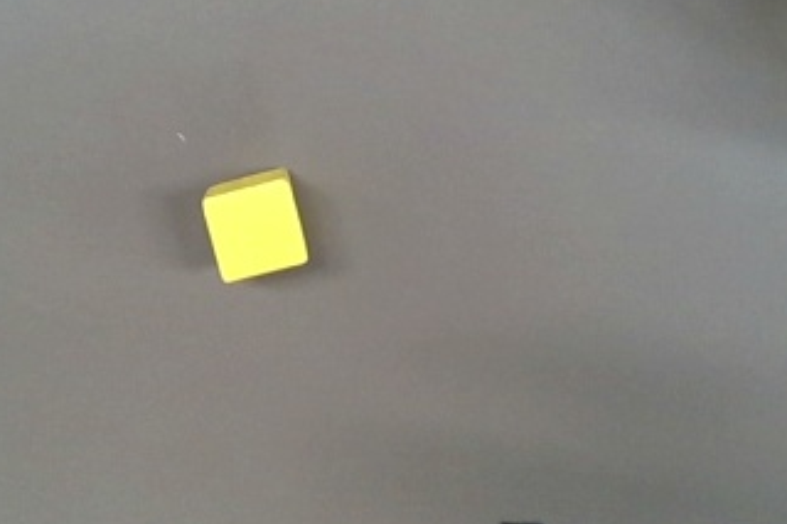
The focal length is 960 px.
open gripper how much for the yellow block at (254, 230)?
5.2 cm
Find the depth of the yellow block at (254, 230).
52.7 cm
